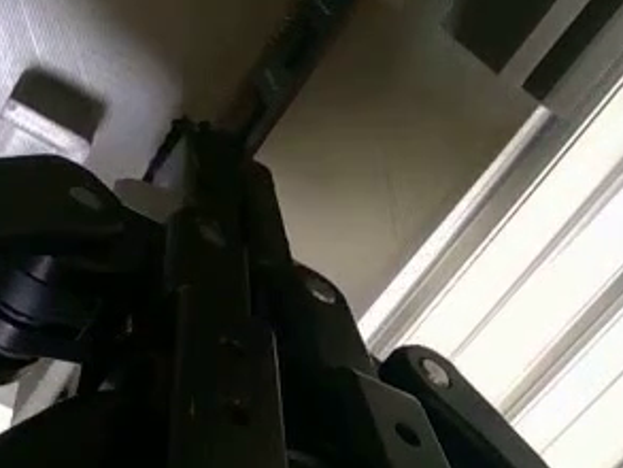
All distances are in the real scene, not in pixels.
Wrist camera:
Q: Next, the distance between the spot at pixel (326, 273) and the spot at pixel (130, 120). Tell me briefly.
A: 5.3cm or so.
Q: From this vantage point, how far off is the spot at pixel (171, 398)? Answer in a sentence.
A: The camera is 7.9cm from the spot at pixel (171, 398).
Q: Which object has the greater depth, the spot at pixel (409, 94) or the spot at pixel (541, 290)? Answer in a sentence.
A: The spot at pixel (541, 290) is farther.
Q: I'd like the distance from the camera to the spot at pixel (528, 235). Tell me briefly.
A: Approximately 19.5cm.
